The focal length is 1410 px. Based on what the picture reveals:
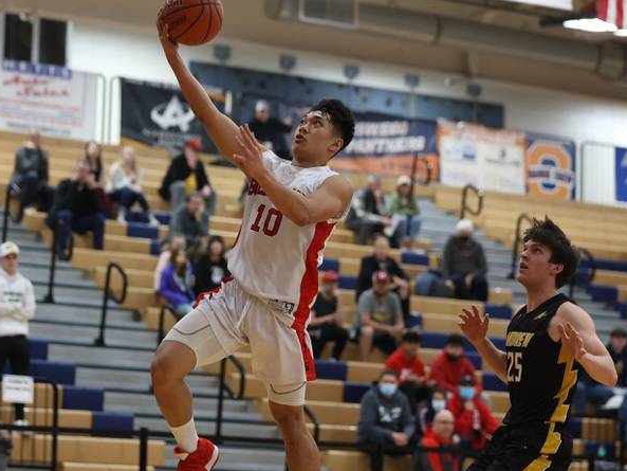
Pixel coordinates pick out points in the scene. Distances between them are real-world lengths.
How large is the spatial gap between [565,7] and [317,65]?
38.1ft

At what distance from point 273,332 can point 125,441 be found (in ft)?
20.9

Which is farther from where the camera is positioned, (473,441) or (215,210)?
(215,210)

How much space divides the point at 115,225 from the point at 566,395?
35.8ft

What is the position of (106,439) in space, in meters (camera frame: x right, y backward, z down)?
(-1.87, -12.72, 1.84)

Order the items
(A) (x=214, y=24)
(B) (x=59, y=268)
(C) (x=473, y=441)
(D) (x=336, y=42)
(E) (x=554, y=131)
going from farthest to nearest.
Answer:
(E) (x=554, y=131) > (D) (x=336, y=42) > (B) (x=59, y=268) > (C) (x=473, y=441) > (A) (x=214, y=24)

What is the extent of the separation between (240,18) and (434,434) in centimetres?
1099

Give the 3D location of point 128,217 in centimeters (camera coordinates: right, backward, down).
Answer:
(-228, -1739, -22)

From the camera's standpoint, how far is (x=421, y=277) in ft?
58.5

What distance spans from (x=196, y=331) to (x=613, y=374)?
6.39 feet

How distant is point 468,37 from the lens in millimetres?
23508

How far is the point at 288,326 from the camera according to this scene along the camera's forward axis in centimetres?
681

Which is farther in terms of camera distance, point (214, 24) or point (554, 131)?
point (554, 131)

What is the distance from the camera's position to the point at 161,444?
12.9 metres

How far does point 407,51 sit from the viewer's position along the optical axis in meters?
25.3

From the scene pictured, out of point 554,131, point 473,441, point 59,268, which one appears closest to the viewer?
point 473,441

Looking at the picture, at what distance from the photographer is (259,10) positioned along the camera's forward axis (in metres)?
22.6

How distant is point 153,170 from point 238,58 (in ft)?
21.9

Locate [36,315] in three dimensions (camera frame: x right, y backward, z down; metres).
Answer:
(-2.93, -14.89, 0.85)

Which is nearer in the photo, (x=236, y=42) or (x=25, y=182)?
(x=25, y=182)

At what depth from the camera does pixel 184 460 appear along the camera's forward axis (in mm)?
6869

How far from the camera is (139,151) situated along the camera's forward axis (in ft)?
70.7

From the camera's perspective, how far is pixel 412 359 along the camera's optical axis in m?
14.6
